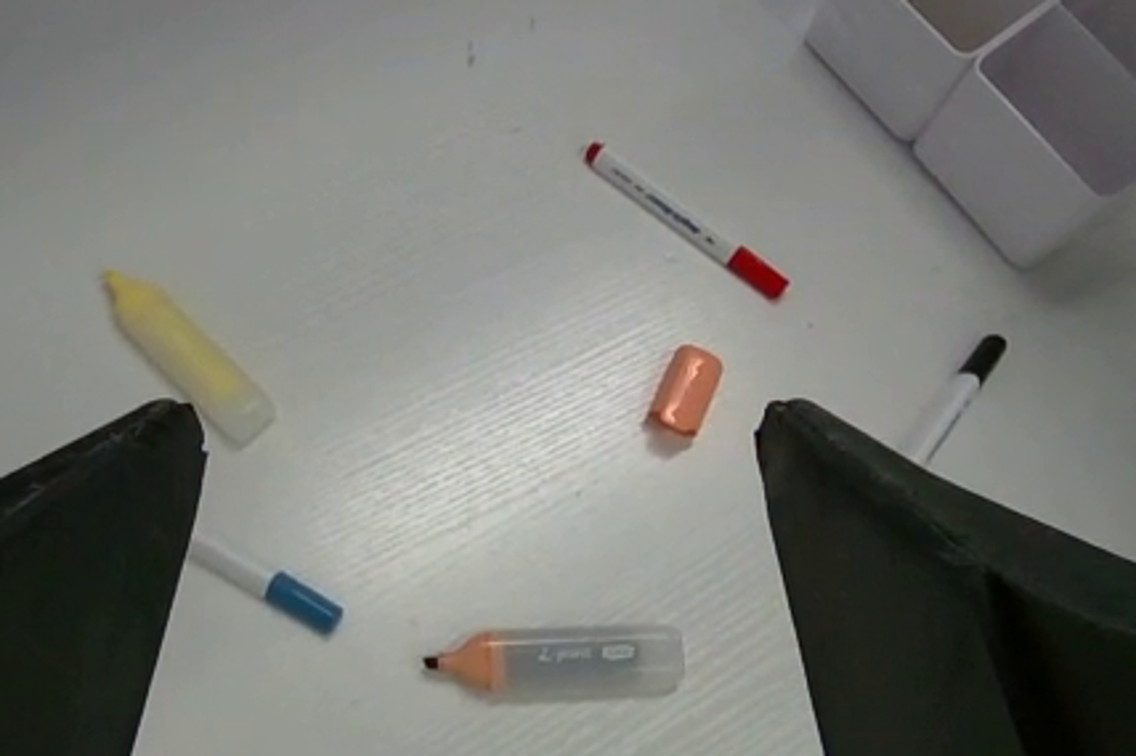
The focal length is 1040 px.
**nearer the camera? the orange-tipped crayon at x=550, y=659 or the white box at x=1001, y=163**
the orange-tipped crayon

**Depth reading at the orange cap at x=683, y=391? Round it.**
0.46 m

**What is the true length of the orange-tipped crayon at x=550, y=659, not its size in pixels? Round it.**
0.10 m

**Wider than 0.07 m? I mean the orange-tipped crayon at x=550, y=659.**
nope

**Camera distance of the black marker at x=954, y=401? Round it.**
0.49 m

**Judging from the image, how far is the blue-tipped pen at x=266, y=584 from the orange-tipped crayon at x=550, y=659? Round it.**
0.11 m

